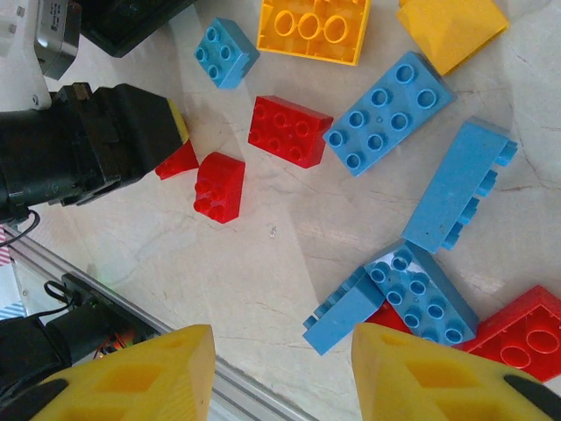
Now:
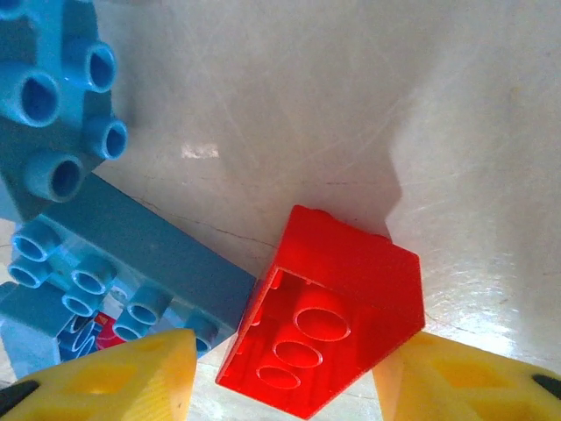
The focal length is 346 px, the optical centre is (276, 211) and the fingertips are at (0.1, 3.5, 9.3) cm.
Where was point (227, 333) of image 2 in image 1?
[470, 334]
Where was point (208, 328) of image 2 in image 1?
[460, 327]
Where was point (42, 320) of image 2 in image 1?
[374, 298]
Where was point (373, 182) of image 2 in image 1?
out of view
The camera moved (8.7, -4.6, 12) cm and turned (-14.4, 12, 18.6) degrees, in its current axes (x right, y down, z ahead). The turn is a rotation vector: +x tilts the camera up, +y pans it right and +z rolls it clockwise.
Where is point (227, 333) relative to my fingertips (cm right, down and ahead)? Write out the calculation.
Match in image 1: (470, 334)
Lens distortion: small
Corrected for the turn = (470, 334) rotated by (14.4, -12, -18.6) degrees = (392, 189)
Disparity in x = 392 - 227 = 165 px
Pixels from centre = 392 - 276 = 116 px
Depth = (focal length * move right - pixels from centre * move ahead) / disparity = (346 * 8.7 - 116 * 12) / 165 = (3010.2 - 1392) / 165 = 1618.2 / 165 = 9.8 cm
Right of the camera = (x - centre x) * depth / focal length = (227 - 276) * 9.8 / 346 = -1.4 cm
Down from the camera = (y - centre y) * depth / focal length = (333 - 211) * 9.8 / 346 = 3.5 cm
From the fingertips = (right, down, depth) - fingertips = (-1.4, 3.5, 9.8) - (0.1, 3.5, 9.3) = (-1.5, 0.0, 0.5) cm
If I closed now, would that point be between the fingertips? yes
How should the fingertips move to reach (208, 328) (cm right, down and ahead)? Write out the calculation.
Match in image 1: (460, 327)
Lens distortion: small
Corrected for the turn = (460, 327) rotated by (14.4, -12, -18.6) degrees = (383, 186)
Disparity in x = 383 - 208 = 175 px
Pixels from centre = 383 - 276 = 107 px
Depth = (focal length * move right - pixels from centre * move ahead) / disparity = (346 * 8.7 - 107 * 12) / 175 = (3010.2 - 1284) / 175 = 1726.2 / 175 = 9.9 cm
Right of the camera = (x - centre x) * depth / focal length = (208 - 276) * 9.9 / 346 = -1.9 cm
Down from the camera = (y - centre y) * depth / focal length = (328 - 211) * 9.9 / 346 = 3.3 cm
From the fingertips = (right, down, depth) - fingertips = (-1.9, 3.3, 9.9) - (0.1, 3.5, 9.3) = (-2.0, -0.2, 0.6) cm
If I closed now, would that point be between the fingertips? maybe
